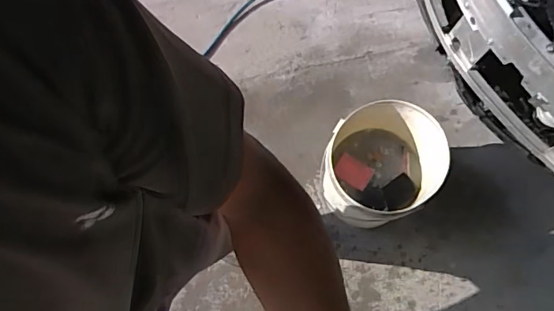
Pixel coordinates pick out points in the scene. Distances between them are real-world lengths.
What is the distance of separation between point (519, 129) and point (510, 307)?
0.58 meters

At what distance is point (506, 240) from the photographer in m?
1.41

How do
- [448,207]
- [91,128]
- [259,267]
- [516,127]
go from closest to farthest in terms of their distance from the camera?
1. [91,128]
2. [259,267]
3. [516,127]
4. [448,207]

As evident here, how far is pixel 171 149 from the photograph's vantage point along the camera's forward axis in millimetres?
288

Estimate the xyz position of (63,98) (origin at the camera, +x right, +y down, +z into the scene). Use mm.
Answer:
(-97, -26, 208)

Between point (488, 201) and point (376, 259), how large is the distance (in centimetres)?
39.7

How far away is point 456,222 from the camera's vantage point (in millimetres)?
1409

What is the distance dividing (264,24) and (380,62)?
0.41m

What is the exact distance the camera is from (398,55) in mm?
1546

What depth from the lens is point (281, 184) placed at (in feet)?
1.33

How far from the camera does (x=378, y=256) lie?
1.39 meters

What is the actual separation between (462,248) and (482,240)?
7.4 centimetres

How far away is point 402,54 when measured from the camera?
1.55 meters

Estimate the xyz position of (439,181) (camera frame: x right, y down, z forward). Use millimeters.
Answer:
(422, 66, 1184)

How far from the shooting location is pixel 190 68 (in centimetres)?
30.2

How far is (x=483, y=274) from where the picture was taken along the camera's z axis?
1.39m

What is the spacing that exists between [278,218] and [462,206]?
3.859 ft

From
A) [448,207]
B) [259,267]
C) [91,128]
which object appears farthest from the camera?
[448,207]

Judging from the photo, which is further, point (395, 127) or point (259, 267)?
point (395, 127)

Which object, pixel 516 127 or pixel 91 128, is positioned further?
pixel 516 127

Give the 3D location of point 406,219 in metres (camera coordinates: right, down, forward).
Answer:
(0.398, 0.196, 1.412)

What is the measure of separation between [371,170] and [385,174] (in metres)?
0.04

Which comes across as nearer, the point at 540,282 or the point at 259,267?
the point at 259,267
